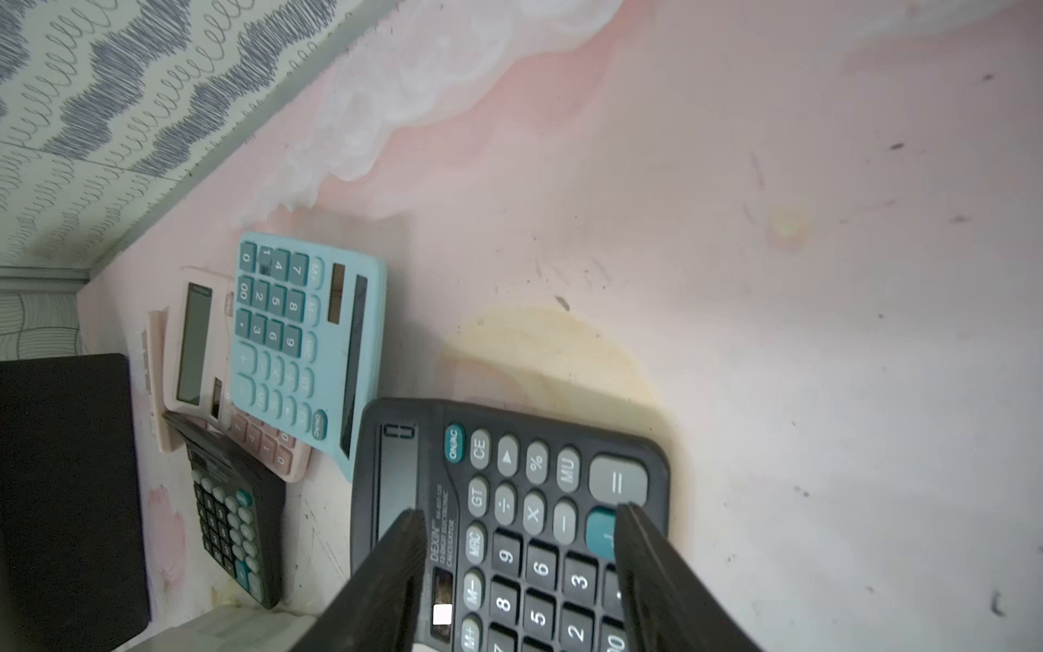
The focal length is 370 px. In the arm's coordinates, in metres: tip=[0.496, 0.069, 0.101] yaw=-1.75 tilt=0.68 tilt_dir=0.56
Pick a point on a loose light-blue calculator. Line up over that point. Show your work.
Loose light-blue calculator: pixel (307, 344)
Where the gripper would land: (593, 452)
Error right in the image ≈ -0.173 m
Error up in the image ≈ 0.038 m
Image right, in the arm's axes = (cos(yaw), sin(yaw)) = (cos(-1.75), sin(-1.75)) = (-0.178, -0.984)
Image up, in the arm's axes = (-sin(yaw), cos(yaw)) = (0.984, -0.178)
Move = error right * image right + error up * image up = -0.173 * (-0.178, -0.984) + 0.038 * (0.984, -0.178) = (0.068, 0.163) m
Target = tip + move = (0.496, 0.069) + (0.068, 0.163) = (0.564, 0.232) m
Distance to move = sqrt(0.068^2 + 0.163^2) = 0.177 m
Lined up to begin with (within 0.02 m)? 0.177 >= 0.02, so no
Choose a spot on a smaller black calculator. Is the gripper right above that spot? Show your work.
Smaller black calculator: pixel (237, 524)
Where the gripper would land: (593, 452)
Error right in the image ≈ -0.291 m
Error up in the image ≈ -0.099 m
Image right, in the arm's axes = (cos(yaw), sin(yaw)) = (cos(-1.75), sin(-1.75)) = (-0.178, -0.984)
Image up, in the arm's axes = (-sin(yaw), cos(yaw)) = (0.984, -0.178)
Move = error right * image right + error up * image up = -0.291 * (-0.178, -0.984) + (-0.099) * (0.984, -0.178) = (-0.046, 0.304) m
Target = tip + move = (0.496, 0.069) + (-0.046, 0.304) = (0.450, 0.373) m
Distance to move = sqrt((-0.046)^2 + 0.304^2) = 0.307 m
Lined up (within 0.02 m)? 0.307 >= 0.02, so no
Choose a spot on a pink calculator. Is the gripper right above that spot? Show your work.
Pink calculator: pixel (192, 338)
Where the gripper would land: (593, 452)
Error right in the image ≈ -0.324 m
Error up in the image ≈ 0.038 m
Image right, in the arm's axes = (cos(yaw), sin(yaw)) = (cos(-1.75), sin(-1.75)) = (-0.178, -0.984)
Image up, in the arm's axes = (-sin(yaw), cos(yaw)) = (0.984, -0.178)
Move = error right * image right + error up * image up = -0.324 * (-0.178, -0.984) + 0.038 * (0.984, -0.178) = (0.095, 0.312) m
Target = tip + move = (0.496, 0.069) + (0.095, 0.312) = (0.591, 0.381) m
Distance to move = sqrt(0.095^2 + 0.312^2) = 0.326 m
Lined up (within 0.02 m)? 0.326 >= 0.02, so no
